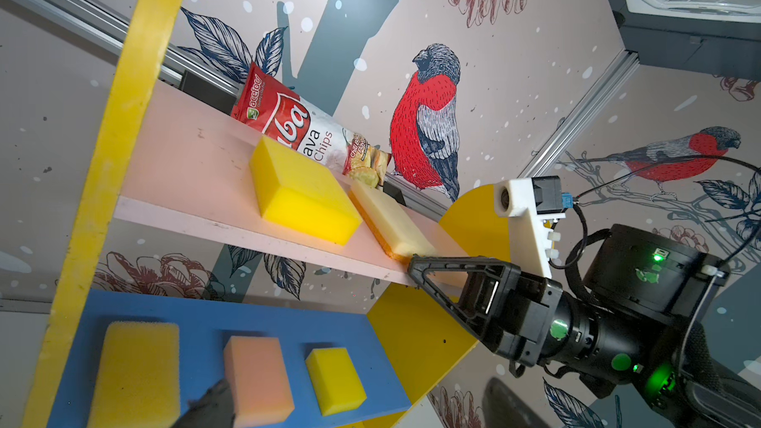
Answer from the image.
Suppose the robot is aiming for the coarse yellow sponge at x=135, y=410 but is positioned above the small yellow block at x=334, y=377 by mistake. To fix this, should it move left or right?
Left
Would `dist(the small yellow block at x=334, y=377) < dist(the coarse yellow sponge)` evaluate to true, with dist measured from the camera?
No
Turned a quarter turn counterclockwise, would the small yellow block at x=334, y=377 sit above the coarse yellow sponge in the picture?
Yes
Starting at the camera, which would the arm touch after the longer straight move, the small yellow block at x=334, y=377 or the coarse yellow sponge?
The small yellow block
